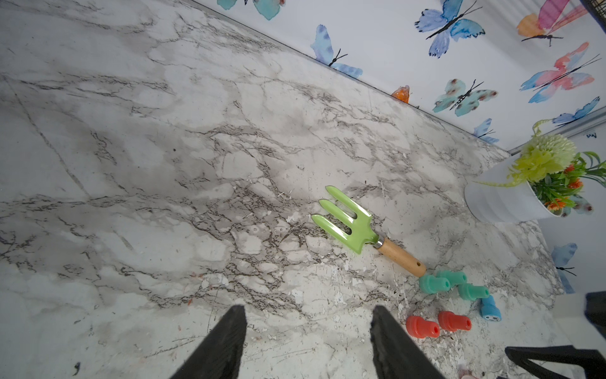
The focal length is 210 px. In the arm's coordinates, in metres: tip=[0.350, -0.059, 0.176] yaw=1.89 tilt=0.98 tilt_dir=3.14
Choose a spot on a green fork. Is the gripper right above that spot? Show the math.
Green fork: at (359, 234)
Where the gripper would land: (240, 306)
Offset right in the image: about 0.159 m
Offset up in the image: about 0.087 m
Image right, in the arm's axes = (cos(yaw), sin(yaw)) = (cos(1.89), sin(1.89)) = (-0.314, 0.949)
Image up, in the arm's axes = (-sin(yaw), cos(yaw)) = (-0.949, -0.314)
Move = offset right * image right + offset up * image up = 0.159 * (-0.314, 0.949) + 0.087 * (-0.949, -0.314) = (-0.132, 0.124) m
Target = tip + move = (0.350, -0.059) + (-0.132, 0.124) = (0.218, 0.065) m
Distance to move = sqrt((-0.132)^2 + 0.124^2) = 0.181 m
Lined up (within 0.02 m)? 0.181 >= 0.02, so no
